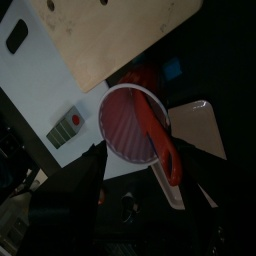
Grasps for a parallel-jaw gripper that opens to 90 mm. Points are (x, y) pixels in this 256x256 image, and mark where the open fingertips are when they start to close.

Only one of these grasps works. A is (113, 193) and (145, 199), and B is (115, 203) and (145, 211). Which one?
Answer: B

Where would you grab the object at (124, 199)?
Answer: [[116, 203], [142, 209]]

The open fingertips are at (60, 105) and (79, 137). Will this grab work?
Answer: Yes

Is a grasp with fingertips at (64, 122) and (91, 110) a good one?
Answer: No

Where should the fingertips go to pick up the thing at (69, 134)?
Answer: [[58, 113], [75, 137]]

